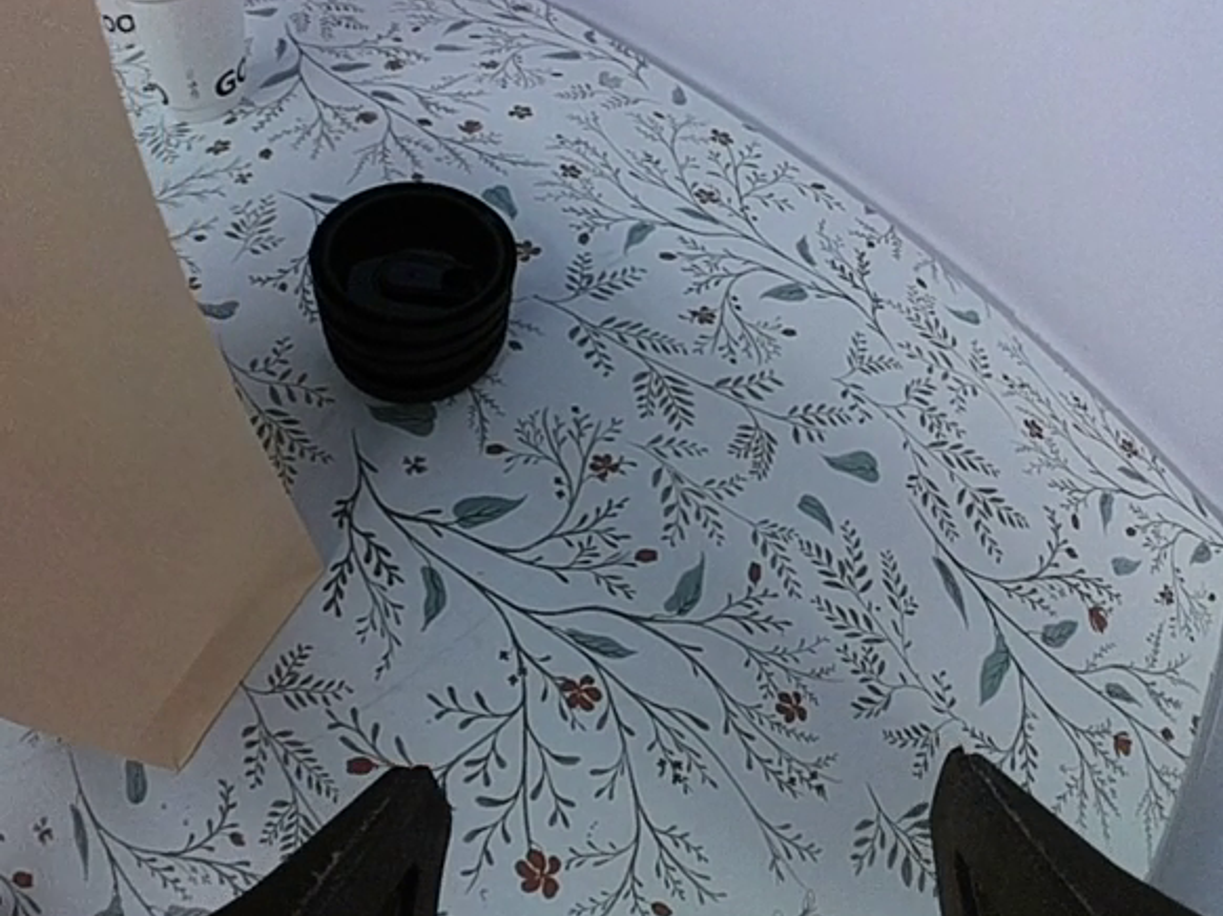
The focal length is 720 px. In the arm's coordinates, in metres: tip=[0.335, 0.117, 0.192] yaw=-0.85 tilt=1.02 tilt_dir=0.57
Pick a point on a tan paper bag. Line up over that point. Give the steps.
Tan paper bag: pixel (156, 553)
Where the gripper would land: (571, 826)
Gap right in the picture ≈ -0.130 m
Gap up in the picture ≈ 0.055 m
Picture right, in the arm's axes = (cos(yaw), sin(yaw)) = (cos(-0.85), sin(-0.85)) = (0.660, -0.751)
Picture up, in the arm's axes = (-sin(yaw), cos(yaw)) = (0.751, 0.660)
Move = gap right × picture right + gap up × picture up = -0.130 × (0.660, -0.751) + 0.055 × (0.751, 0.660) = (-0.044, 0.134) m
New position = tip + move = (0.335, 0.117) + (-0.044, 0.134) = (0.291, 0.251) m
Length of the move = √((-0.044)² + 0.134²) = 0.141 m
Lined up before the move (within 0.02 m)? 0.141 ≥ 0.02, so no
